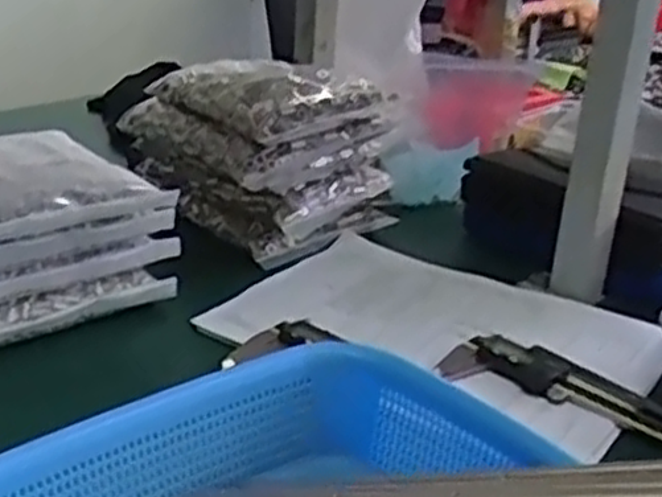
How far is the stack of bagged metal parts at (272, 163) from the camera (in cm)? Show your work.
Opposite edges: (116, 132), (396, 132)
Real size ≈ 27.2 cm
Size in the image = 396 - 116 = 280 px
Focal length ≈ 920 px
Distance = focal length · real size / size in the image = 920 · 27.2 / 280 = 89.4 cm
